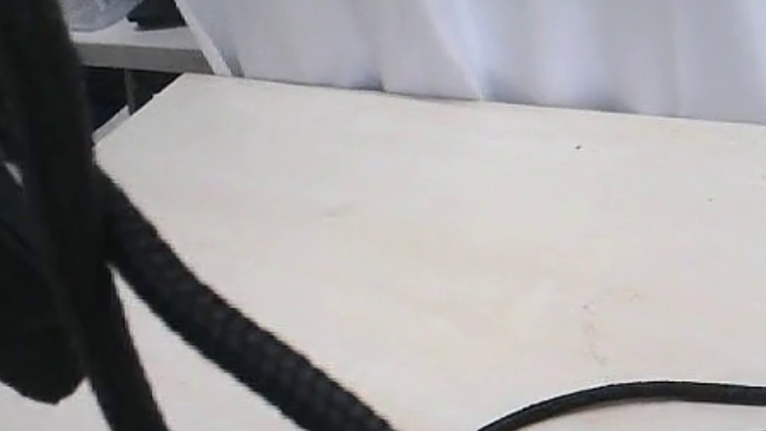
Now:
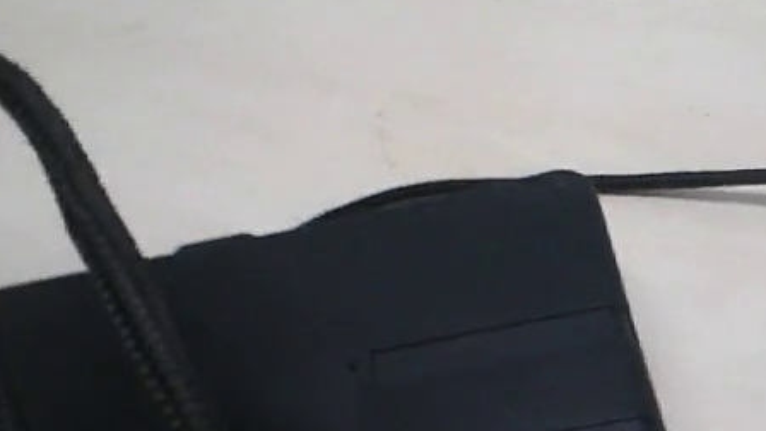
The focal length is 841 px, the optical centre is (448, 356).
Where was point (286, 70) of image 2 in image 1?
[488, 260]
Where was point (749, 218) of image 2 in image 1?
out of view
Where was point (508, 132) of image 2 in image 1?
[730, 336]
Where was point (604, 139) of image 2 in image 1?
out of view
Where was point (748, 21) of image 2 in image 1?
out of view
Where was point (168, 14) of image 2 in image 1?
[373, 202]
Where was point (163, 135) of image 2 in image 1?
[363, 317]
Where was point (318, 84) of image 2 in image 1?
[521, 275]
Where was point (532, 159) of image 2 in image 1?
[760, 367]
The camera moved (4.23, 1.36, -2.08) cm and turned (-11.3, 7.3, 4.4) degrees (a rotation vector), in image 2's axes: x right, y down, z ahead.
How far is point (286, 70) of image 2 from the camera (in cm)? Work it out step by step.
Same point in image 1: (488, 260)
Lens distortion: small
With the camera's turn undone = (488, 260) rotated by (11.3, -7.3, -4.4) degrees = (365, 86)
Parallax in x = 365 − 286 = 79 px
Pixels from centre = 365 − 448 = -83 px
Depth = (focal length × move right − pixels from centre × move ahead) ÷ parallax = (841 × 4.23 − (-83) × (-2.08)) ÷ 79 = (3557.43 − 172.64) ÷ 79 = 3384.79 ÷ 79 = 42.8 cm
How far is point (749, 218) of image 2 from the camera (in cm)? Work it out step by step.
Same point in image 1: out of view, so can't triangulate
Depth by eye ≈ 32.9 cm
